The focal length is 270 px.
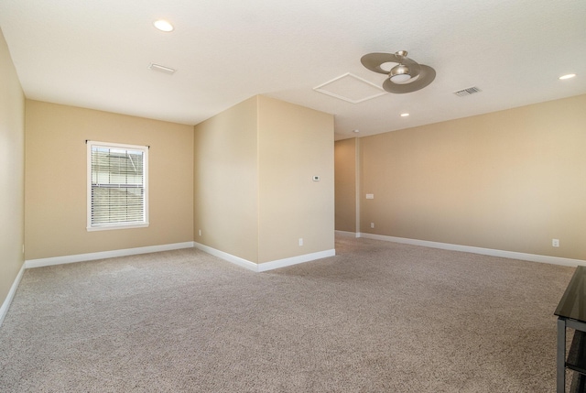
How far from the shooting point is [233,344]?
210 centimetres

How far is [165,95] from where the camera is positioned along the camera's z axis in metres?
4.12

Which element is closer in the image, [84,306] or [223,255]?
[84,306]

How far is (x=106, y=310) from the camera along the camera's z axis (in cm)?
276

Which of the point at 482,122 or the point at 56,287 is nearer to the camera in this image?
the point at 56,287

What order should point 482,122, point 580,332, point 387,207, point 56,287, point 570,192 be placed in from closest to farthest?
1. point 580,332
2. point 56,287
3. point 570,192
4. point 482,122
5. point 387,207

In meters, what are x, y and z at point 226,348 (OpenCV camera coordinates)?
(-0.51, 1.16, 2.05)

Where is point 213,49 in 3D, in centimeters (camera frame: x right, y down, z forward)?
(-81, -151, 277)

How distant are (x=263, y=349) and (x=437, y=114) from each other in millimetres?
5083

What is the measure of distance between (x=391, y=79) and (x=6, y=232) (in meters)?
4.36

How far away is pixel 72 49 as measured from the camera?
279 cm

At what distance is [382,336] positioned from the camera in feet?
7.28

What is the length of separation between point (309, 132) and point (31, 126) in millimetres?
4489

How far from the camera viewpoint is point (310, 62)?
3.05m

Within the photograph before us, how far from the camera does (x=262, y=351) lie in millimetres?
2018

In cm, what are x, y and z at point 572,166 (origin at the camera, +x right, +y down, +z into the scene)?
(438, -47, 422)

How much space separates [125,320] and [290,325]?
5.11 feet

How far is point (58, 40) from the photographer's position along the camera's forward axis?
261 centimetres

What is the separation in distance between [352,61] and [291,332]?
2.85 metres

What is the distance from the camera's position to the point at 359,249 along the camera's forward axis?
5637mm

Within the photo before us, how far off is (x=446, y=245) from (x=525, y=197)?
163 cm

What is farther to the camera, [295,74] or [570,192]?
[570,192]

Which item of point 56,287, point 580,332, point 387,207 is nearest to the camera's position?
point 580,332
